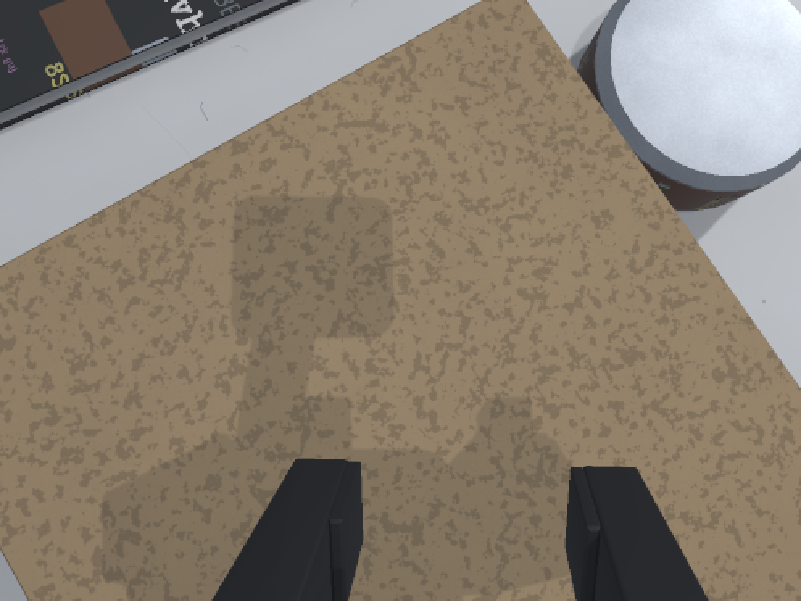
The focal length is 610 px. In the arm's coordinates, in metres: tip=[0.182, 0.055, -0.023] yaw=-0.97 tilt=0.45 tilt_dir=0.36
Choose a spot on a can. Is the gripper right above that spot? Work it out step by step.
Can: pixel (708, 81)
Spot straight below the gripper: (441, 456)
Error right in the image: about 0.088 m
Error up in the image: about 0.121 m
Image right, in the arm's axes = (cos(yaw), sin(yaw)) = (cos(-0.97), sin(-0.97)) = (0.565, -0.825)
Image up, in the arm's axes = (-sin(yaw), cos(yaw)) = (0.825, 0.565)
Move = error right * image right + error up * image up = 0.088 * (0.565, -0.825) + 0.121 * (0.825, 0.565) = (0.150, -0.004) m
New position = tip + move = (0.182, 0.055) + (0.150, -0.004) = (0.332, 0.051) m
Distance to move = sqrt(0.150^2 + (-0.004)^2) = 0.150 m
Lined up (within 0.02 m)? 0.150 >= 0.02, so no
